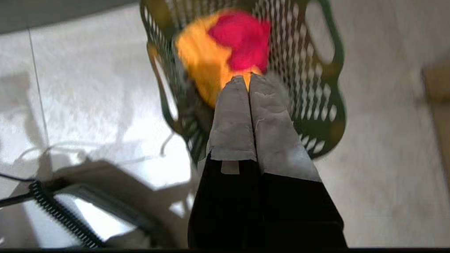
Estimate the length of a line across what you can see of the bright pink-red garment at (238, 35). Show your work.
Real size ≈ 13.2 cm
Opposite edges: (236, 70), (241, 11)
Apparent size = sqrt((241 - 236)^2 + (70 - 11)^2) = 59 px
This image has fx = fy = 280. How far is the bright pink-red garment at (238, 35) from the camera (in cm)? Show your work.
Distance from the camera = focal length * real size / apparent size = 280 * 13.2 / 59 = 62.6 cm
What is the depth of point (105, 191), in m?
0.715
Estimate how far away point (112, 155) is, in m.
0.723
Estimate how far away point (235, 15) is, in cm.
62.7
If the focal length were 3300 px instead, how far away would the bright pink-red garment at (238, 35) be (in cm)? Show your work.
Distance from the camera = focal length * real size / apparent size = 3300 * 13.2 / 59 = 738.3 cm
